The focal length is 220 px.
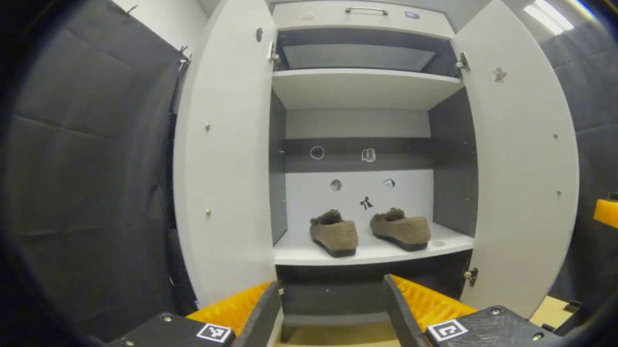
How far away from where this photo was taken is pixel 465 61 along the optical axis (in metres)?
0.377

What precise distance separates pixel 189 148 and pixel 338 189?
1.932 feet

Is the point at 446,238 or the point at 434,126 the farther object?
the point at 434,126

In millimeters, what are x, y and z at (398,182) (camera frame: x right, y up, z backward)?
(308, -34, -712)

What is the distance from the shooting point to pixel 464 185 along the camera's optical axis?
485mm

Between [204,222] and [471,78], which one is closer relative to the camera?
[204,222]

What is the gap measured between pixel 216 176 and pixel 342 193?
53.8 centimetres

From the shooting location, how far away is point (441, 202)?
623 millimetres

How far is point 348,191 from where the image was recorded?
727 mm

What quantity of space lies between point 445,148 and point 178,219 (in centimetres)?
70.3

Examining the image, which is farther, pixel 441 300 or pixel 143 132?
pixel 143 132

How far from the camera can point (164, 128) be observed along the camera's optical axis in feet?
3.369

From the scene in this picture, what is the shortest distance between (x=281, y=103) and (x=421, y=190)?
23.22 inches

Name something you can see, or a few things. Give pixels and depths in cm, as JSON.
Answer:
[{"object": "shoe cabinet", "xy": [365, 19], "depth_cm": 44.1}]

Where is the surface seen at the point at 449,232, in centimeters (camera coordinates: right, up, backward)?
(40.3, -19.7, -51.7)

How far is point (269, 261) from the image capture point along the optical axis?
40.7 cm

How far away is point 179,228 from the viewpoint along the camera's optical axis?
179 mm

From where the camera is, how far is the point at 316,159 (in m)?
0.735
